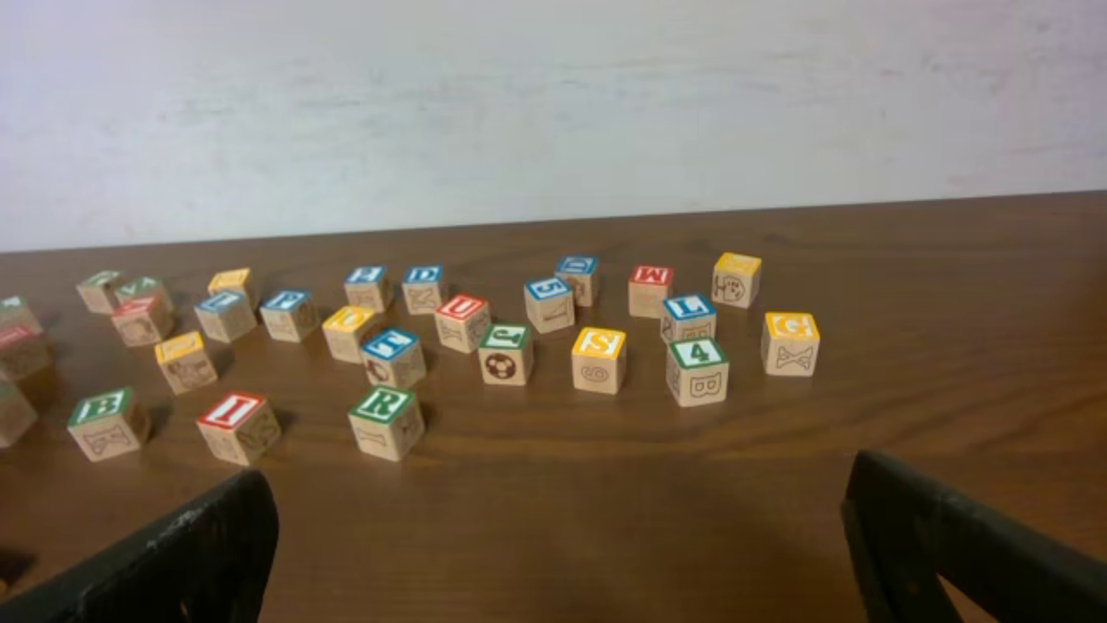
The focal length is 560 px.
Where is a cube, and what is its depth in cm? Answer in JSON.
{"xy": [109, 423], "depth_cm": 34.4}
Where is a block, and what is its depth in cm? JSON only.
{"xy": [239, 426], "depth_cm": 32.7}
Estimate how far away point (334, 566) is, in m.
0.275
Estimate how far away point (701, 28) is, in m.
0.512
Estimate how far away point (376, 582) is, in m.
0.266
